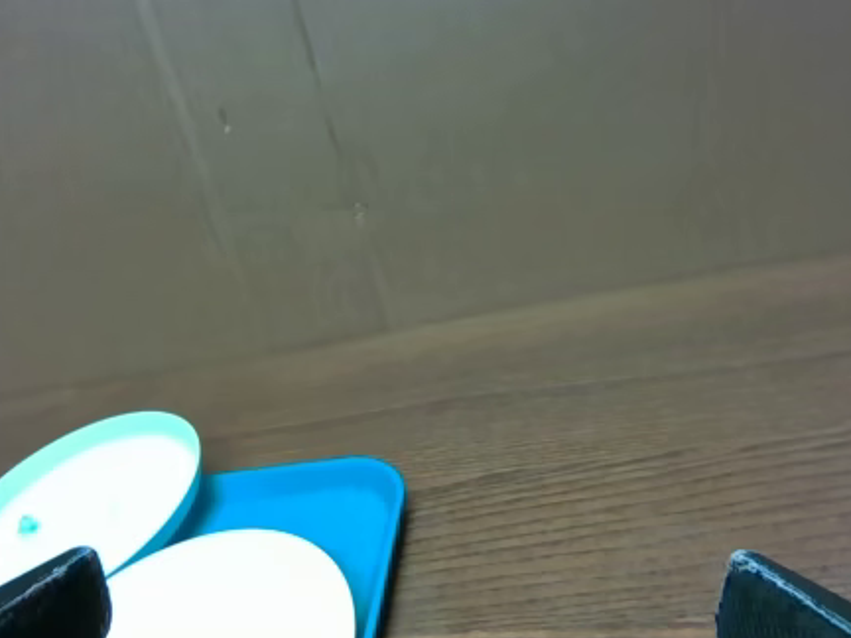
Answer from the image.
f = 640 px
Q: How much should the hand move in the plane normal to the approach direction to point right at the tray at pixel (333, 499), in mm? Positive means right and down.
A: -52, 194
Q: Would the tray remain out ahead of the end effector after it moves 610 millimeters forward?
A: no
